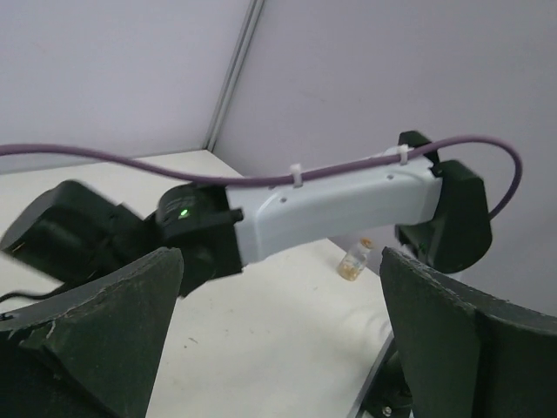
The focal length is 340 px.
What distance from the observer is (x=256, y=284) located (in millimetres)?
639

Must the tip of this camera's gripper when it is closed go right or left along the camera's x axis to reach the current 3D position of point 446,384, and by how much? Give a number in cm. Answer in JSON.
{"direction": "right", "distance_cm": 4.3}

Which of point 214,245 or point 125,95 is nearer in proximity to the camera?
point 214,245

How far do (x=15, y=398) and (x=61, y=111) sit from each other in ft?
2.48

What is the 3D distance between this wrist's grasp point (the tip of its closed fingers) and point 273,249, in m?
0.14

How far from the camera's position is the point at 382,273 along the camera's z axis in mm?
143

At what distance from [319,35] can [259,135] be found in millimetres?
304

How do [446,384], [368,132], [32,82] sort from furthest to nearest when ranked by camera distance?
1. [368,132]
2. [32,82]
3. [446,384]

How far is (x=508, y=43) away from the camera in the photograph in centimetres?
64.4

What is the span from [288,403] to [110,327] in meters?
0.45

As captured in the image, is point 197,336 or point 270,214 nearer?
point 270,214

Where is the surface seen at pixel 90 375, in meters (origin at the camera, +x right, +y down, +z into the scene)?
(-0.046, 0.039, 0.081)

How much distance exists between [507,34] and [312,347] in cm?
68.4

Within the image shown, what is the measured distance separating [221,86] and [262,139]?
0.19 metres

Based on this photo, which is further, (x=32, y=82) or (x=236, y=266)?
(x=32, y=82)

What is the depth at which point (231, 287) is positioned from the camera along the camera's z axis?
23.90 inches

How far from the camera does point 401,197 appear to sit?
29.1cm

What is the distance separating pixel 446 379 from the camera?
8.7 centimetres

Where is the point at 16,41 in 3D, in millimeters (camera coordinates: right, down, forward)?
(-427, -278, 549)

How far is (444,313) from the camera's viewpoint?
0.290 ft

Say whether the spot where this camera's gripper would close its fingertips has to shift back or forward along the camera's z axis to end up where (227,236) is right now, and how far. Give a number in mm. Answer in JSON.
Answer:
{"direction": "forward", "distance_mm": 112}

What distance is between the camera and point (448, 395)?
8.6cm

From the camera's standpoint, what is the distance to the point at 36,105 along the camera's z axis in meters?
0.63

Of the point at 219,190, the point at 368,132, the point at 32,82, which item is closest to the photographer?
the point at 219,190

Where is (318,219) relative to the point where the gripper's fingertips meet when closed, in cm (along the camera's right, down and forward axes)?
(3.3, -1.2, 13.8)

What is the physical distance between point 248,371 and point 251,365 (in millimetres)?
11

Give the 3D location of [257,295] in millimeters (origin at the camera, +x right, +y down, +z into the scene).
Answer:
(-39, 150, 616)
